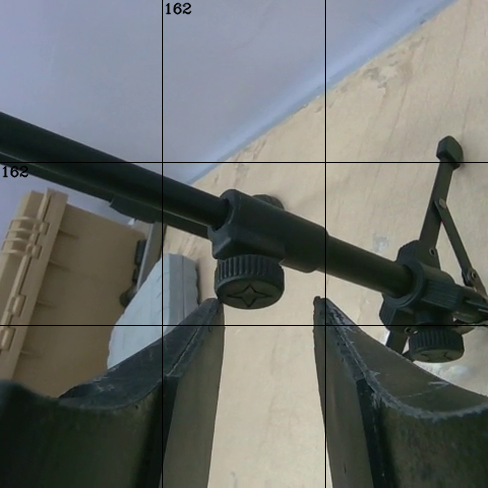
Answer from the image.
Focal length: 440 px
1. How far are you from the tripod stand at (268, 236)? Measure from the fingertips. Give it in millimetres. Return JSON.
{"estimate_mm": 31}
